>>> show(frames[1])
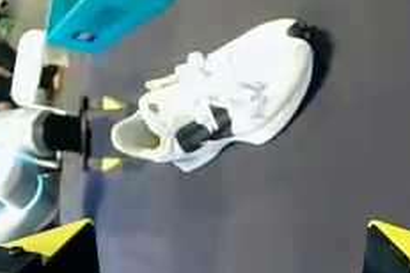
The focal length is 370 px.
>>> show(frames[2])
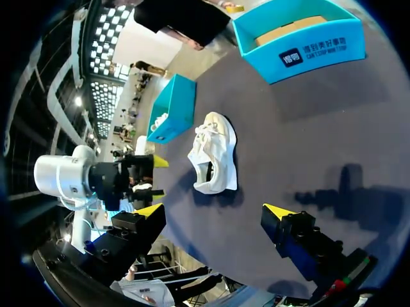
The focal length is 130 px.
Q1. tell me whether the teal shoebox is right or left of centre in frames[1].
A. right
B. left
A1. B

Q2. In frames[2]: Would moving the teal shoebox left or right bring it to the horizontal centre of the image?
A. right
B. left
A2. B

